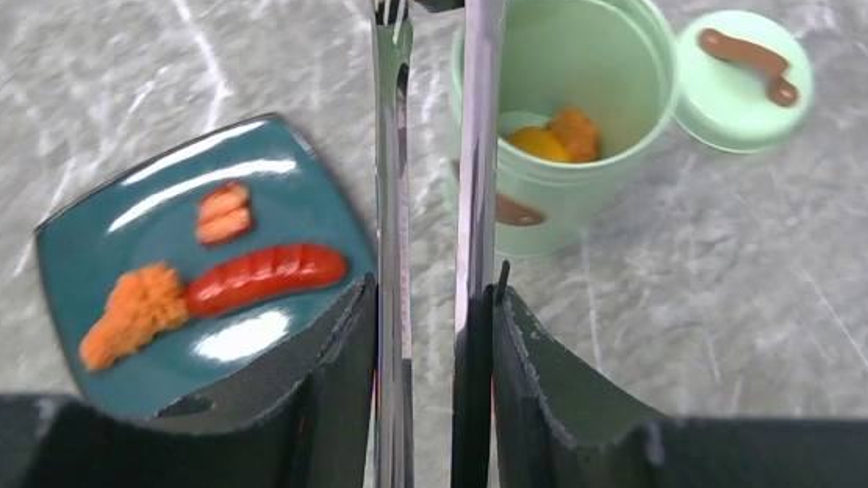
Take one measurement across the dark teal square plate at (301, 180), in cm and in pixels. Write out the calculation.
Actual span ≈ 18.8 cm
Edge pixels: (60, 341), (337, 179)
Span in pixels = sqrt((337 - 60)^2 + (341 - 179)^2) = 321 px
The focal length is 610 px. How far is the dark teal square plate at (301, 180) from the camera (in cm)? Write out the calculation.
Depth = focal length * actual span / span in pixels = 610 * 18.8 / 321 = 35.7 cm
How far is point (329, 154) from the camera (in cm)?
42.2
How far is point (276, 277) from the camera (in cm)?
35.9
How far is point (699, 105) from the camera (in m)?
0.425
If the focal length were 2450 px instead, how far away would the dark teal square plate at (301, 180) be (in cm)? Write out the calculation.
Depth = focal length * actual span / span in pixels = 2450 * 18.8 / 321 = 143.5 cm
